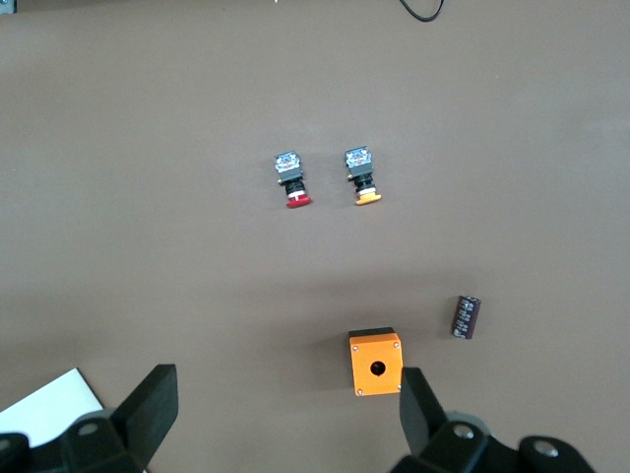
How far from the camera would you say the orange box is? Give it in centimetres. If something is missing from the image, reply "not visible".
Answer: 56.0
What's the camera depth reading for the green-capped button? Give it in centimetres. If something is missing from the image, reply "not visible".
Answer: not visible
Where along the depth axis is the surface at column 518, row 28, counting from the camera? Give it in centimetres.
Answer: 56.5
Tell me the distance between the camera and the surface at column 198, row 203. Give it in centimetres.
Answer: 59.7
